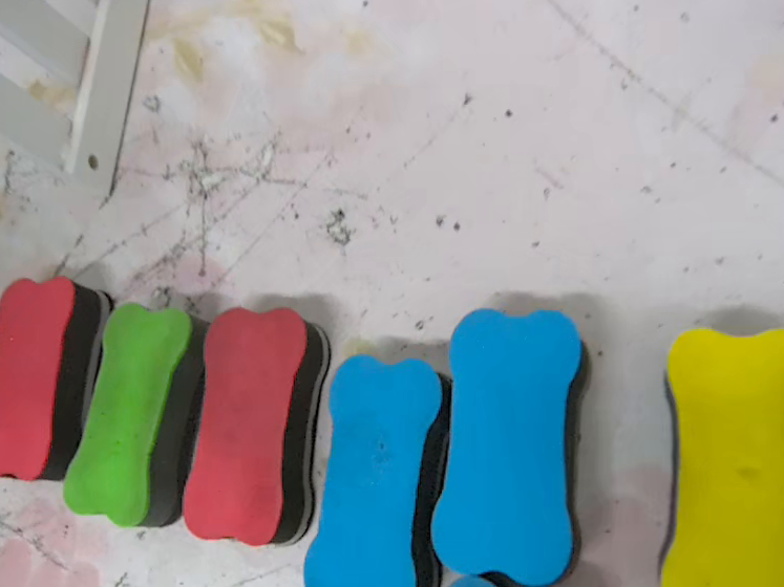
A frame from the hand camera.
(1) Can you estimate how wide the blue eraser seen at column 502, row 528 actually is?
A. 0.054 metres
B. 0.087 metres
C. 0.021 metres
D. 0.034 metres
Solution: D
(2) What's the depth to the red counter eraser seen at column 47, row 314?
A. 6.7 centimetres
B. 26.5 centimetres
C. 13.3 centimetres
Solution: B
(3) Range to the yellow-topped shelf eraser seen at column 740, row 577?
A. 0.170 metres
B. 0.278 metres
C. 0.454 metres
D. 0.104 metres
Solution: A
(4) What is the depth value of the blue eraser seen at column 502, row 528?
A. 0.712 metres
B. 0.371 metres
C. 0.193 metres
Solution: C
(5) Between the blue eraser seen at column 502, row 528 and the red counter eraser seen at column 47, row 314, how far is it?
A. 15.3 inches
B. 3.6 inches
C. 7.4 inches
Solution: C
